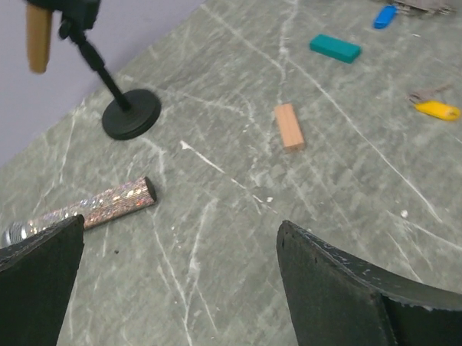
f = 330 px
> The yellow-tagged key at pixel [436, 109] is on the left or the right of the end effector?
right
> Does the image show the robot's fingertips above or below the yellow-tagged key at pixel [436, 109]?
below
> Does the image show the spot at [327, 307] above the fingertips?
no
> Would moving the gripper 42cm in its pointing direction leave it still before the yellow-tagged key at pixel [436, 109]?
no
